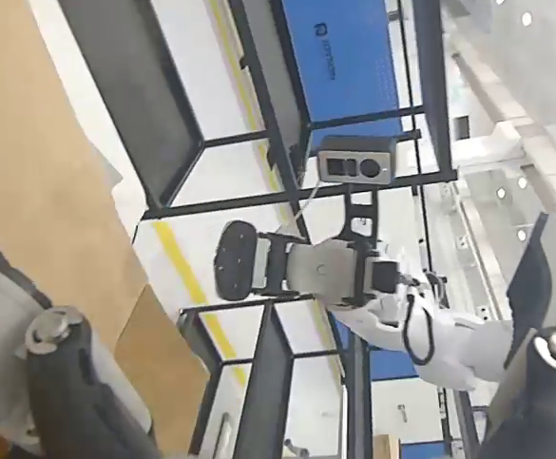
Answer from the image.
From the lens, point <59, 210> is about 0.288m away.
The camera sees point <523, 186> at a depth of 5.372m.
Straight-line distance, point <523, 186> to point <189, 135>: 5.215m.
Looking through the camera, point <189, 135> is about 1.338m away.
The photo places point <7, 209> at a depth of 0.248m.
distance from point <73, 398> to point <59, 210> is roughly 0.235m
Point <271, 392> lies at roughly 1.663m from the camera.
